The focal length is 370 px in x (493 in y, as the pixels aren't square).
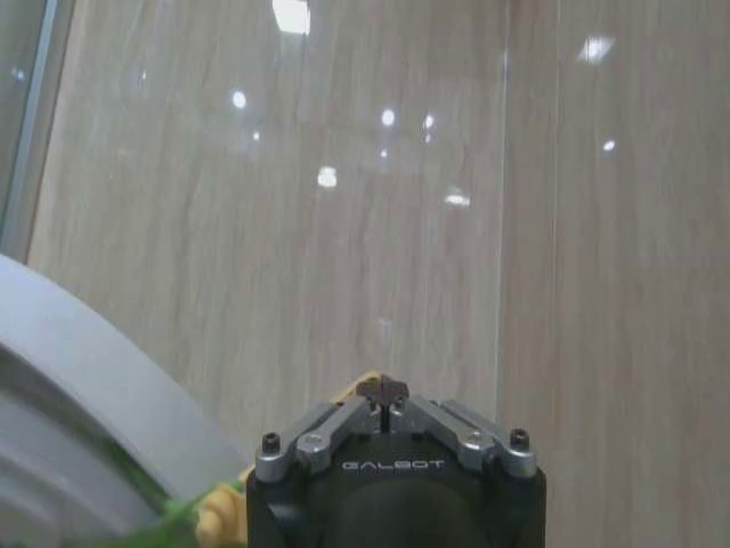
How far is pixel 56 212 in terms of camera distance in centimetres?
81.3

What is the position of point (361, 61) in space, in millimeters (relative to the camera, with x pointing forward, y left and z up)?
(830, 18, 373)

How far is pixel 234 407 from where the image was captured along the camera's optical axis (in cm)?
76.2

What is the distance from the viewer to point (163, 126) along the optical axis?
32.40 inches

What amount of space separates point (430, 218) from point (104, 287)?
713mm

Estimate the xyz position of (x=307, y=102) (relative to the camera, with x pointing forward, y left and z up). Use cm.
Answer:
(81.6, 13.6, 29.8)

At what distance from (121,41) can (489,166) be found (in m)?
0.87

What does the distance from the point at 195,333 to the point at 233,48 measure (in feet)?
1.61

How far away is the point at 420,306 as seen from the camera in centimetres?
77.0

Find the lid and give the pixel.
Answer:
(69, 389)

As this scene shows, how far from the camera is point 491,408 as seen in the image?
73.6 centimetres

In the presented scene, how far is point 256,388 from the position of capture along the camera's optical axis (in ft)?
2.51

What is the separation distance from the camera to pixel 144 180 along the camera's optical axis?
2.663 feet

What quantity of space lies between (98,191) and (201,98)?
0.28m

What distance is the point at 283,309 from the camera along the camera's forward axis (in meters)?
0.78

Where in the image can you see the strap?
[170, 520]
